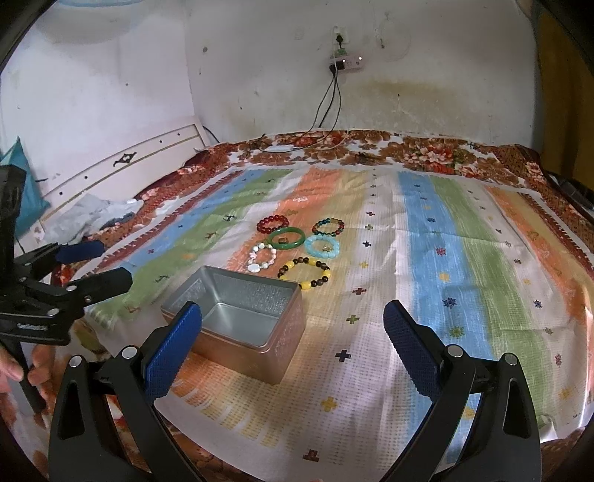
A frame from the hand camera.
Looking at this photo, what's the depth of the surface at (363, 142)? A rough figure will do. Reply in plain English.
96cm from the camera.
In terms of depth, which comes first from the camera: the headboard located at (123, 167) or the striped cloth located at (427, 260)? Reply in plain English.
Closer: the striped cloth
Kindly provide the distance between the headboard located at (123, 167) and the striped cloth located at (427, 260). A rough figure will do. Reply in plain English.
122cm
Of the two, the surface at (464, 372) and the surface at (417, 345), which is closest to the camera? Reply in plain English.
The surface at (464, 372), by the look of it.
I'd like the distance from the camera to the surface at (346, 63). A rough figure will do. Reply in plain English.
Around 81cm.
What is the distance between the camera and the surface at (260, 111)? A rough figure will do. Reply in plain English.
113cm from the camera.
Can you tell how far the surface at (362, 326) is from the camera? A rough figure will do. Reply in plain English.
Roughly 25cm.
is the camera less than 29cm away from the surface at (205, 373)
Yes.
